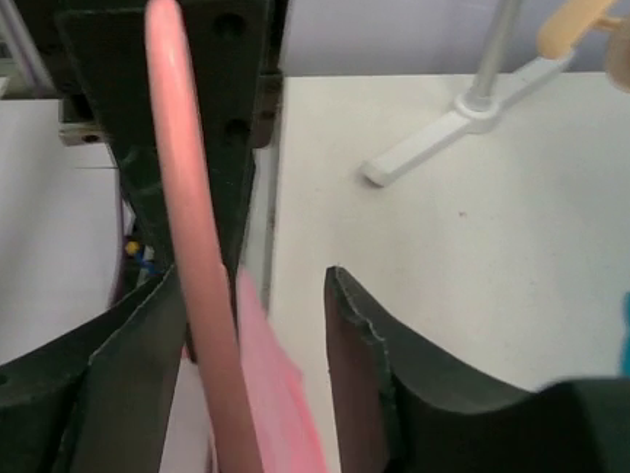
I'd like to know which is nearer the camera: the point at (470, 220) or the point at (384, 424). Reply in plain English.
The point at (384, 424) is in front.

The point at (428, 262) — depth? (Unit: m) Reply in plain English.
I'd estimate 0.606 m.

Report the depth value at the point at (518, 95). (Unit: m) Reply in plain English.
Estimated at 0.753 m.

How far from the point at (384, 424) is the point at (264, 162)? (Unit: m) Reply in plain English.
About 0.641 m.

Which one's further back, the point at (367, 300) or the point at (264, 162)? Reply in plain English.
Looks like the point at (264, 162).

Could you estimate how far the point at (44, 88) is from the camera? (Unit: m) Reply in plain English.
That's 0.788 m.

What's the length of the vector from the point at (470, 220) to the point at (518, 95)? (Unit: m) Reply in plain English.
The distance is about 0.223 m.

